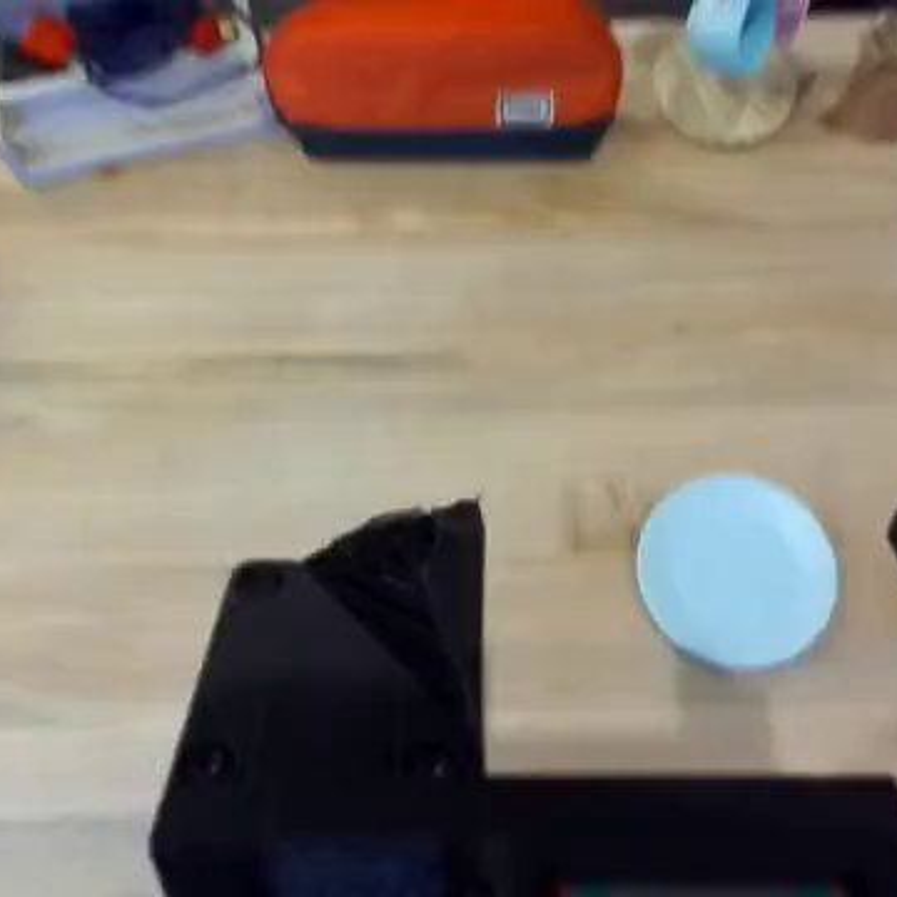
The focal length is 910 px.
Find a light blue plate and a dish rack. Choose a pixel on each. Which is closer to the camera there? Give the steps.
Light blue plate: at (736, 571), depth ≈ 52.7 cm
Dish rack: at (68, 133), depth ≈ 62.4 cm
Compare the depths: 52.7 < 62.4
Closer to the camera: light blue plate
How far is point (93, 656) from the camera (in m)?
0.52
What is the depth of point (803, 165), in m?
0.63
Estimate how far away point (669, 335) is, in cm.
58.4
